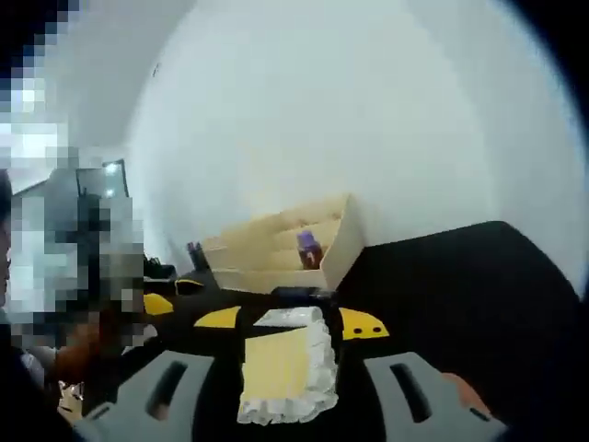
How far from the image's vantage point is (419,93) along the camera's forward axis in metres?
0.287

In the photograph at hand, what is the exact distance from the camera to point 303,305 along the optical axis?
0.915 feet

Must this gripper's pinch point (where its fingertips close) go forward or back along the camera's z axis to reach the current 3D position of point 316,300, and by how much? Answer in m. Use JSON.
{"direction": "forward", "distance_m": 0.142}

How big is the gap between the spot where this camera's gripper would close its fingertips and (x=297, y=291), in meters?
0.179

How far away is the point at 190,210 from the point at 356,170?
846 millimetres

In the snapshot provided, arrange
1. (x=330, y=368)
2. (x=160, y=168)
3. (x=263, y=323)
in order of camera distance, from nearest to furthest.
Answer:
(x=330, y=368)
(x=263, y=323)
(x=160, y=168)

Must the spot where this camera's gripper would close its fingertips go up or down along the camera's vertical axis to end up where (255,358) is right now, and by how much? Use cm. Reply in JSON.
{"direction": "down", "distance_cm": 10.1}

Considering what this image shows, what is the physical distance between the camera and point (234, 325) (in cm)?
7.9

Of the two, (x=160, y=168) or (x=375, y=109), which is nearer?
(x=375, y=109)

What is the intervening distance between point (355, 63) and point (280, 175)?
0.380m

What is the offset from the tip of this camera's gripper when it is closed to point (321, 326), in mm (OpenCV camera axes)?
(23, 68, 74)

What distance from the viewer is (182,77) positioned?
2.438ft

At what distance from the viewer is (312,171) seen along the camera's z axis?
0.495 metres

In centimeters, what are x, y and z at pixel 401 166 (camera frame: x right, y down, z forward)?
(23.9, -11.9, 36.7)

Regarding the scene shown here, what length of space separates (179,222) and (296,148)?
912 mm

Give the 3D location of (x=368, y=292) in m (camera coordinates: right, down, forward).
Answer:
(0.116, 0.110, 0.268)

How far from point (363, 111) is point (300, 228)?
312mm

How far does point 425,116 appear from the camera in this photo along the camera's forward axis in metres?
0.299

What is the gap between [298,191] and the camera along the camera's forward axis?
53.6 cm

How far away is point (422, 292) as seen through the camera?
8.06 inches

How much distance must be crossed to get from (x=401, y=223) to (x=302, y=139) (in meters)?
0.328

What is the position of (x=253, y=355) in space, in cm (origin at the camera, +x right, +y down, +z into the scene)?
(-4.5, 15.7, 18.3)

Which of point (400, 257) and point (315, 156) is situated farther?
point (315, 156)

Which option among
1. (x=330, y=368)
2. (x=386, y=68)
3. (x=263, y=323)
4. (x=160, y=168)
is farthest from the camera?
(x=160, y=168)

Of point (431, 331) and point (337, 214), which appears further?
point (337, 214)

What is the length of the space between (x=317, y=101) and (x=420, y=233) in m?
0.409

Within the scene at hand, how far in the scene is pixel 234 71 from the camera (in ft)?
1.775
